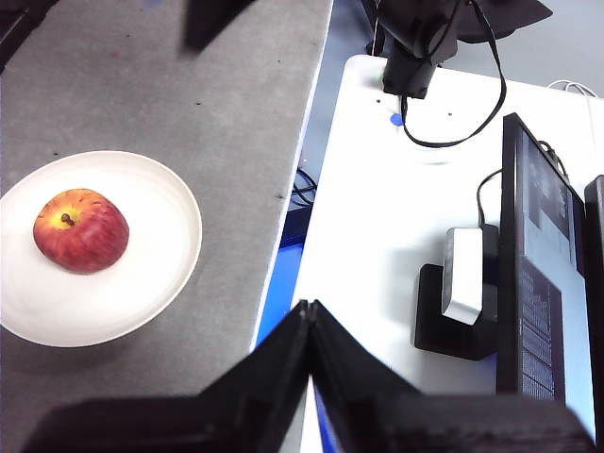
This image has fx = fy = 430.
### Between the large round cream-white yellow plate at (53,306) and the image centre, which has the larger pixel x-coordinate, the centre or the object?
The centre.

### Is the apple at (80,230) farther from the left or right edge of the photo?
Right.

